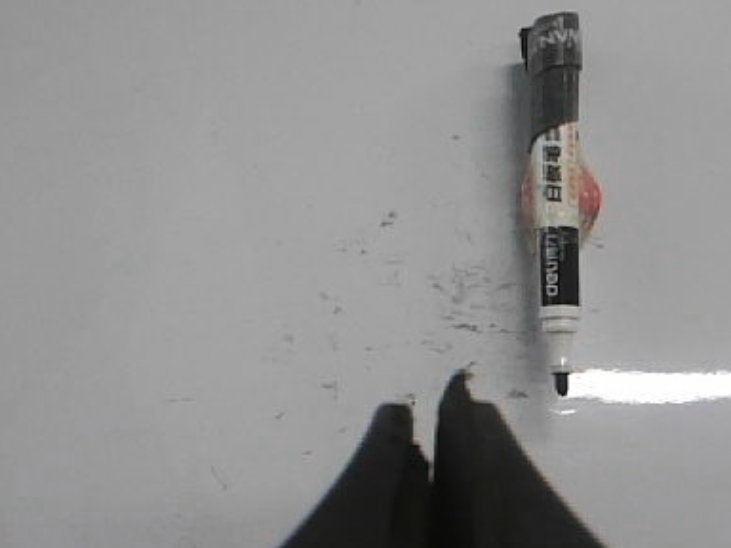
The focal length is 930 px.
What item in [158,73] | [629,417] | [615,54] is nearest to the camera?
[629,417]

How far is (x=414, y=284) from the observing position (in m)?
0.355

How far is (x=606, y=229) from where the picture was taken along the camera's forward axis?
34.6 centimetres

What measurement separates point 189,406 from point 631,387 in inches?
6.45

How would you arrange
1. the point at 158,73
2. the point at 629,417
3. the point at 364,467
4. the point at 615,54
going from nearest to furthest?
the point at 364,467 < the point at 629,417 < the point at 615,54 < the point at 158,73

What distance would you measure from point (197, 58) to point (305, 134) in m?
0.056

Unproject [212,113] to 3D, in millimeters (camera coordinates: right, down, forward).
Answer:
(-61, -65, 380)

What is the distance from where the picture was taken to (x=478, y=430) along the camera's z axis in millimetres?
113

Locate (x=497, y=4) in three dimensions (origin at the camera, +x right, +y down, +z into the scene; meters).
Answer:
(0.053, -0.108, 0.371)

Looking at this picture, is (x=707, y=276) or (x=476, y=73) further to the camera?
(x=476, y=73)

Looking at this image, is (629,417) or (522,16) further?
(522,16)

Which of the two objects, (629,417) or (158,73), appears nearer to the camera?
(629,417)

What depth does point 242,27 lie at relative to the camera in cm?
38.5

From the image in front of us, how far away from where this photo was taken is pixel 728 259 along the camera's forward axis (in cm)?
33.7

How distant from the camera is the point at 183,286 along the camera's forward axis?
14.47 inches

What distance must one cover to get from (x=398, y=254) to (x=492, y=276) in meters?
0.037

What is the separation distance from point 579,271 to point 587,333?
0.078 ft

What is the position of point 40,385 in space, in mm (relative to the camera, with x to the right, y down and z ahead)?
(-122, 42, 366)

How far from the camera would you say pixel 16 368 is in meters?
0.369

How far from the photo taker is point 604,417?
334mm

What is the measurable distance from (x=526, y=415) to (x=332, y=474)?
7.4cm

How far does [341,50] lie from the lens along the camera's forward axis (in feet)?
1.238

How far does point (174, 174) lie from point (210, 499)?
0.415 feet
